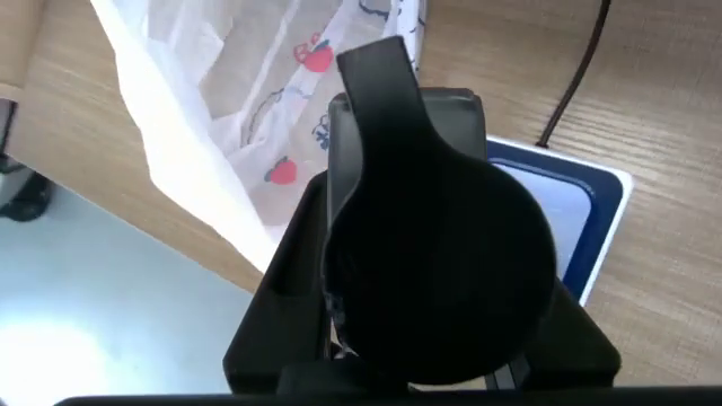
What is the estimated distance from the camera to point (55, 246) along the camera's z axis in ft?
4.777

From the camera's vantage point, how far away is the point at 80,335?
136.5 centimetres

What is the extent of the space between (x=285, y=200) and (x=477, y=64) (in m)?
0.178

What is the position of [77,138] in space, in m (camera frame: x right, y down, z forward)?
(-0.314, -0.070, 0.408)

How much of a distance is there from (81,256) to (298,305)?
1.700 m

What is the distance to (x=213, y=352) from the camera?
1.171 meters

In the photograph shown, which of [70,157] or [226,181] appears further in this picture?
[70,157]

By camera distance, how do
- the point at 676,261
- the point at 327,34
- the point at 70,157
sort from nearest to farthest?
the point at 676,261 < the point at 327,34 < the point at 70,157

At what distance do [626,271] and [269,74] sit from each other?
308mm

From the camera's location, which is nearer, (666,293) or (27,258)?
(666,293)

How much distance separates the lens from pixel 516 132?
24.2 centimetres

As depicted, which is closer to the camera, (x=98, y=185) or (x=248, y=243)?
(x=248, y=243)

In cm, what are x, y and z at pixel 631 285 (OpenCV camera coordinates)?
(15.8, 5.0, 21.3)

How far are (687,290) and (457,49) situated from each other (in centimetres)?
20.3

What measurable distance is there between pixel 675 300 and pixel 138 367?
1.507m

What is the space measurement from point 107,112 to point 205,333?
97.9 centimetres

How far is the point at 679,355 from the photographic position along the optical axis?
0.662ft

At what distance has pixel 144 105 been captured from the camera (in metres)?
0.240

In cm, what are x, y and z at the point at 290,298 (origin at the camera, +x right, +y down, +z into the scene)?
(-1.5, 2.2, 8.2)

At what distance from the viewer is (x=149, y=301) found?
127.5 cm

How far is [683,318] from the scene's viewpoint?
0.665 feet

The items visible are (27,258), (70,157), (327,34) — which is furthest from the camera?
(27,258)

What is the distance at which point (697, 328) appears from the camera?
0.657 feet
